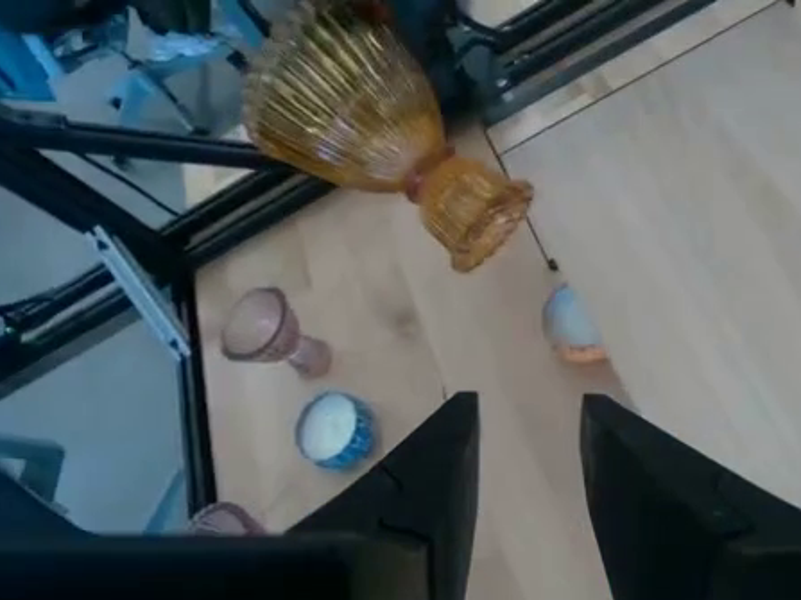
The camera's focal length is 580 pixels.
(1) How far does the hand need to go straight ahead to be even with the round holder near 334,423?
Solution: 0.315 m
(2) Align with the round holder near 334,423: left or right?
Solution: left
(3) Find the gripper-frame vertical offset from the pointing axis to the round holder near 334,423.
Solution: down: 0.188 m
